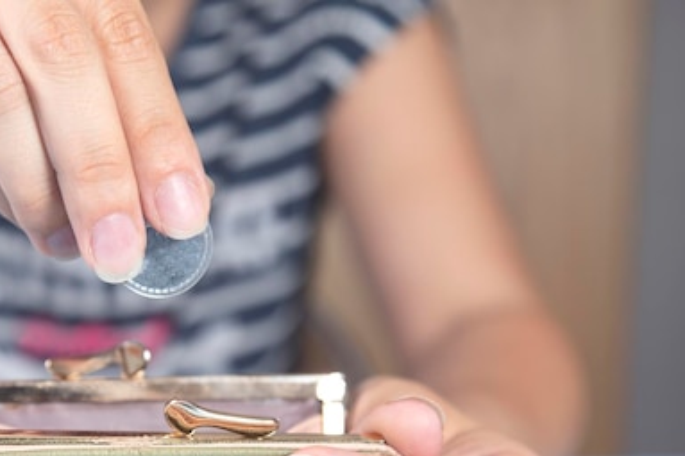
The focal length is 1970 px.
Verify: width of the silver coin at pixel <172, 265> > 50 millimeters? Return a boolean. False
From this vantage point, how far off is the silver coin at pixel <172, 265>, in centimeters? 47.3 centimeters.
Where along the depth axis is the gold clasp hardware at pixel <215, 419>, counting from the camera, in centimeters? 45.3 centimeters.
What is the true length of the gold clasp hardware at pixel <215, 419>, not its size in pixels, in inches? 1.0 inches.
